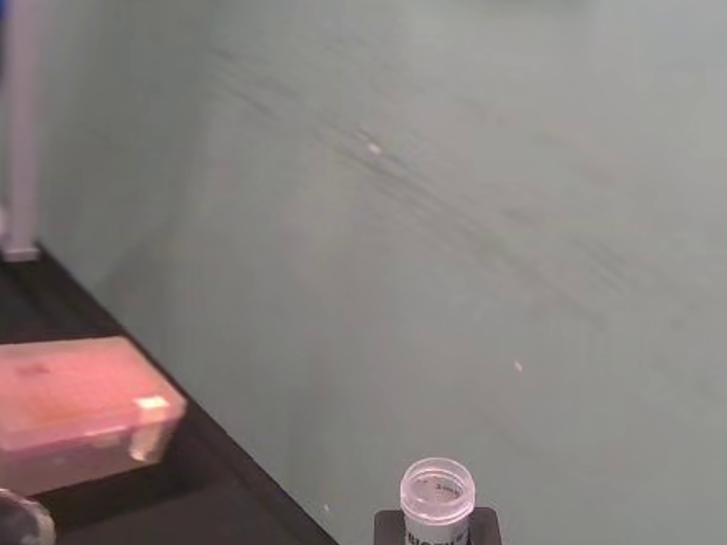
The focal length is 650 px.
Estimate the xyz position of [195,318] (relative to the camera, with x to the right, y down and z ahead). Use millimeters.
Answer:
(-272, 76, 1074)

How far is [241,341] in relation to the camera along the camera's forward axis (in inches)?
39.92

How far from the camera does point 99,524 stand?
391mm

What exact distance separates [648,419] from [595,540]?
0.155m

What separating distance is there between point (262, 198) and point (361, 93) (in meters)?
0.220

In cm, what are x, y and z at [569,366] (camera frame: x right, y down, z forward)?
(23.2, 10.6, 71.1)

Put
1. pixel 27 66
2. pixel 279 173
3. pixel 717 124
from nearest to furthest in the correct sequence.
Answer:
1. pixel 27 66
2. pixel 717 124
3. pixel 279 173

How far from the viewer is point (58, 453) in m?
0.383

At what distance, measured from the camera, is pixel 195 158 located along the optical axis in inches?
41.69

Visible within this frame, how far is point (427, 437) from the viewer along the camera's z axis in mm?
821

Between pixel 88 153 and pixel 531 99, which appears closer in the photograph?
pixel 531 99

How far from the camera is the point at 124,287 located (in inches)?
46.65

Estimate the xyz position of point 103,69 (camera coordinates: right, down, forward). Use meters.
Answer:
(-0.460, -0.359, 1.197)

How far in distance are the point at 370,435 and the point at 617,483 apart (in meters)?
0.331

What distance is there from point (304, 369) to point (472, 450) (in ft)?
0.921

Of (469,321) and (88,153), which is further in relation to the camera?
(88,153)

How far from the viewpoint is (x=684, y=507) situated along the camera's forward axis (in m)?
0.639

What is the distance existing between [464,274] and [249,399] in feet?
1.374

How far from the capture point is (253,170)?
98.6 centimetres

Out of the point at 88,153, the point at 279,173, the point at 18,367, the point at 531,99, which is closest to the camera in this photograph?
the point at 18,367

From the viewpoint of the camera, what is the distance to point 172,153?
109.1 centimetres

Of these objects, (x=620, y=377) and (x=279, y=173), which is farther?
(x=279, y=173)

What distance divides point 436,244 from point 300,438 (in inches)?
14.28
